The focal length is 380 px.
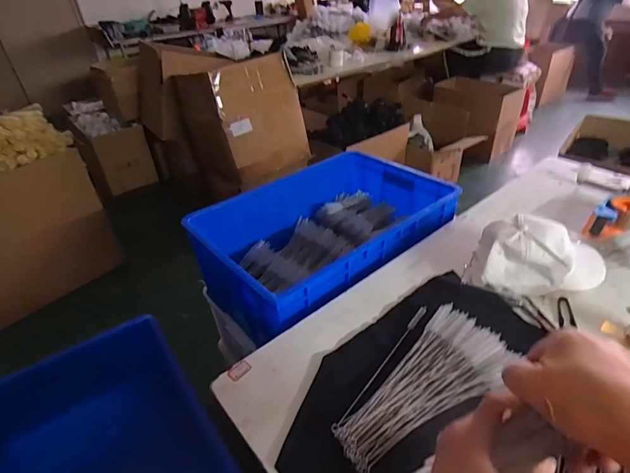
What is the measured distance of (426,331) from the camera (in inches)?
24.92

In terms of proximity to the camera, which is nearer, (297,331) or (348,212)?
(297,331)

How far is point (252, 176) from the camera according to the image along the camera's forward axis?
5.687ft

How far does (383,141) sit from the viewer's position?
197.9 centimetres

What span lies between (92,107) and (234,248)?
1837 millimetres

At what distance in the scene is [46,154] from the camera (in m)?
1.420

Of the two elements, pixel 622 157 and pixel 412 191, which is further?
pixel 622 157

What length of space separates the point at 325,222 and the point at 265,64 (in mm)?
887

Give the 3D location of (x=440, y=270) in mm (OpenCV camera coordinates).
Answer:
(261, 70, 789)

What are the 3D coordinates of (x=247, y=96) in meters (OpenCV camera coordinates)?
(-0.288, -0.599, 1.622)

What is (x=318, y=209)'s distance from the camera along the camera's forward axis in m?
1.164

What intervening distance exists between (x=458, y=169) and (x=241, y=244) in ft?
5.638

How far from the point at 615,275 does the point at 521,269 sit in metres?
0.239

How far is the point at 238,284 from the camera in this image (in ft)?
2.478

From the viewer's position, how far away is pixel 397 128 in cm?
205.9

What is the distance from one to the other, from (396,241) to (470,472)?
59.0 centimetres

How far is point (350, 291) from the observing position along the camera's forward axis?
29.75 inches

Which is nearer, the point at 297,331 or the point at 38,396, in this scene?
the point at 297,331

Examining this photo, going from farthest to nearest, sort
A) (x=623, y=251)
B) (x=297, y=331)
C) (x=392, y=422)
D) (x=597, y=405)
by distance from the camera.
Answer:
(x=623, y=251)
(x=297, y=331)
(x=392, y=422)
(x=597, y=405)

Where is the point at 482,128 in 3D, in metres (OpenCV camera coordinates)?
(1.155, -0.746, 2.607)

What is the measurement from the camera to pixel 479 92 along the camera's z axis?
8.459ft

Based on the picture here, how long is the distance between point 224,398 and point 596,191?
1089mm

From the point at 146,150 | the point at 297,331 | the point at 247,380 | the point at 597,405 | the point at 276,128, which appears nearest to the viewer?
the point at 597,405
